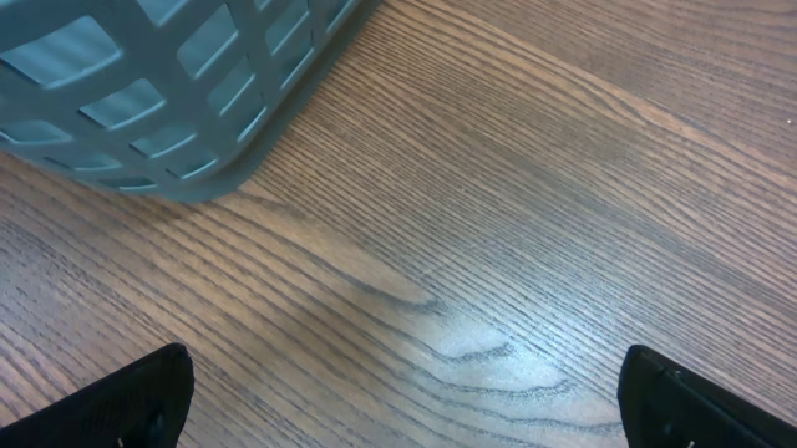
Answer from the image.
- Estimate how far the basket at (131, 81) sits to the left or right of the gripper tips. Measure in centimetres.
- Left 7.1cm
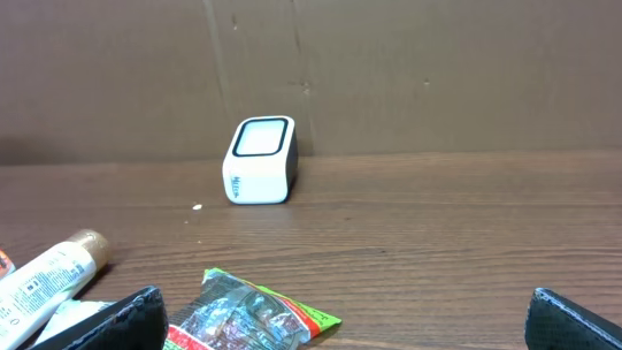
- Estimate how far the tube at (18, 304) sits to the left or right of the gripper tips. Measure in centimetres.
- Left 28.9cm
